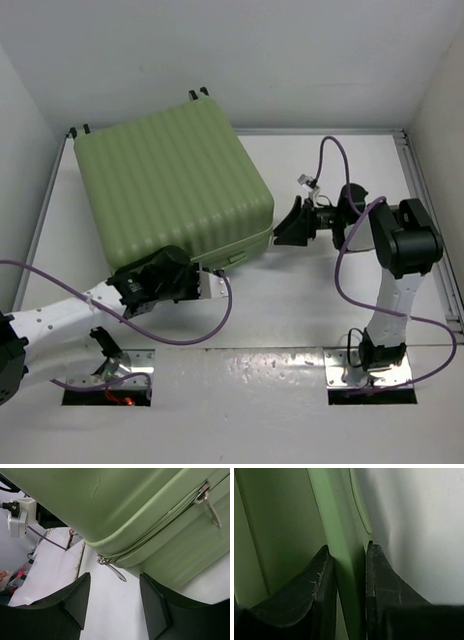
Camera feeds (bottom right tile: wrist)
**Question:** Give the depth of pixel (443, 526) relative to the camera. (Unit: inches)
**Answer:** 7 in

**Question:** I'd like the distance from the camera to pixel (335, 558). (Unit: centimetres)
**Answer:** 13 cm

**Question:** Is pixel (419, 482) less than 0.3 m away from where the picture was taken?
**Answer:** yes

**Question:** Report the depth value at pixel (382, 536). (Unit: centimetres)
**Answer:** 21 cm

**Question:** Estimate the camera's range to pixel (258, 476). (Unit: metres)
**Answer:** 0.17 m

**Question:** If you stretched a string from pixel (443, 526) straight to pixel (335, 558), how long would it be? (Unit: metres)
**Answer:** 0.09 m

